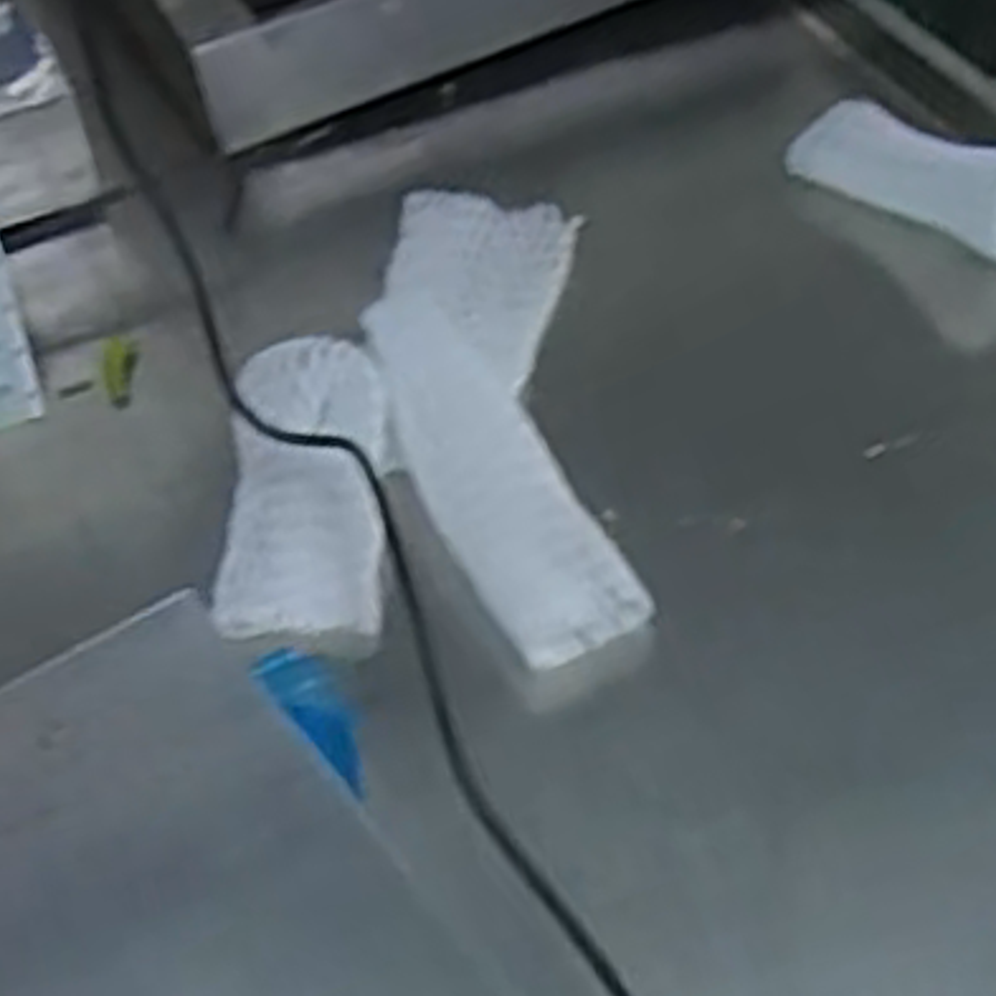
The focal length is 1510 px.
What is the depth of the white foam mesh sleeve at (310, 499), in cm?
81.1
